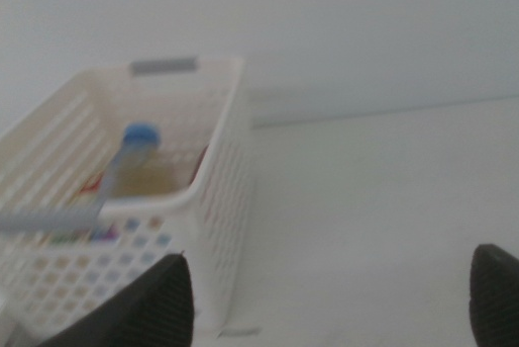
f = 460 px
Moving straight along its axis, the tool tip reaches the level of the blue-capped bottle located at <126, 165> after 0.326 m.
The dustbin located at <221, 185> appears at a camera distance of 0.363 m.
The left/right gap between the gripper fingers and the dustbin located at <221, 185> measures 0.079 m to the left.
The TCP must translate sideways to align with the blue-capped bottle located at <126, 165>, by 0.193 m to the left.
